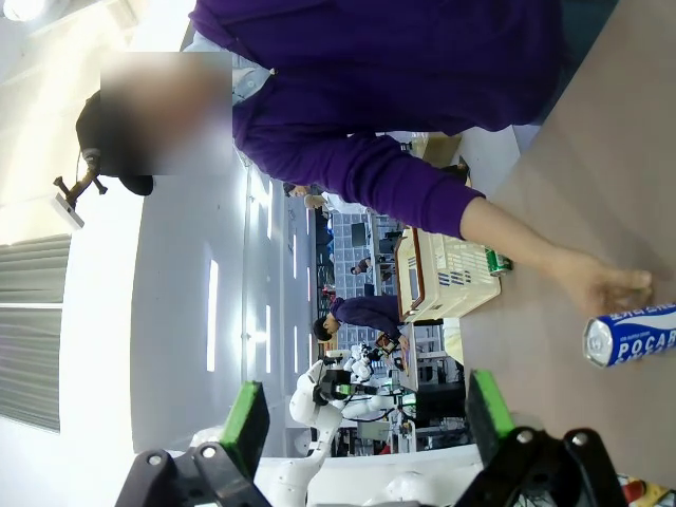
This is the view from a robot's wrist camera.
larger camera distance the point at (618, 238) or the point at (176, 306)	The point at (176, 306)
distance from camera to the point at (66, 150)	7.6 feet
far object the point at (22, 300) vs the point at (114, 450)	The point at (22, 300)
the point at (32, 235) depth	7.1 feet
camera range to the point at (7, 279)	6.9 feet
